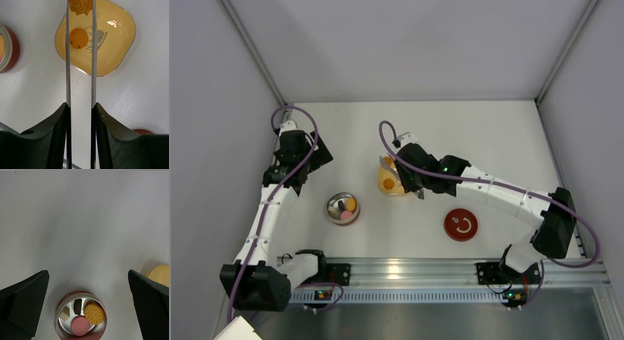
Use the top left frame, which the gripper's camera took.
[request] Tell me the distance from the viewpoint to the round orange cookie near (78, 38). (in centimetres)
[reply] 29.6 cm, roughly.
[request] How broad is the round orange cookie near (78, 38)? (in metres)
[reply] It measures about 0.039 m.
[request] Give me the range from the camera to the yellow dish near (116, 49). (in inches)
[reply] Around 11.6 in.
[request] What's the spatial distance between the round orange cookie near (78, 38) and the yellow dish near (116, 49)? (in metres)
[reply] The distance is about 0.085 m.
